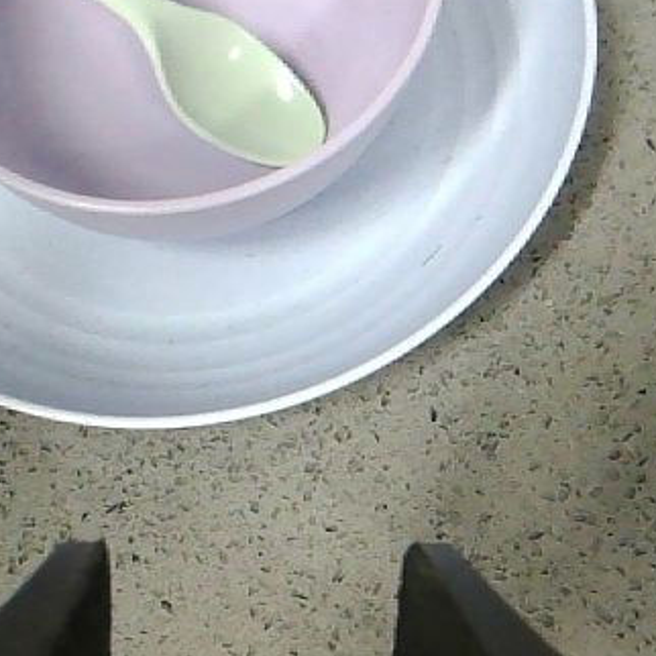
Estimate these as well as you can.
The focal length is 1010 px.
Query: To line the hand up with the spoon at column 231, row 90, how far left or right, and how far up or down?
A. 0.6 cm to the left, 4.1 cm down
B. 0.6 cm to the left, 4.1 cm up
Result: B.
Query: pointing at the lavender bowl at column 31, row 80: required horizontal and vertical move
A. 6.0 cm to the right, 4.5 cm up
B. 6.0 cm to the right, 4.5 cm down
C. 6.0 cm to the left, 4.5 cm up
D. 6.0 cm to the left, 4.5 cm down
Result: C.
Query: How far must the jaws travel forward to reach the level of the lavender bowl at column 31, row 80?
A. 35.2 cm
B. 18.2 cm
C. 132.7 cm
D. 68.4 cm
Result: B.
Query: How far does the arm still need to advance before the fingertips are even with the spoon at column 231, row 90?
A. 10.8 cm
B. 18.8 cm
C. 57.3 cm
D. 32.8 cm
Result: B.
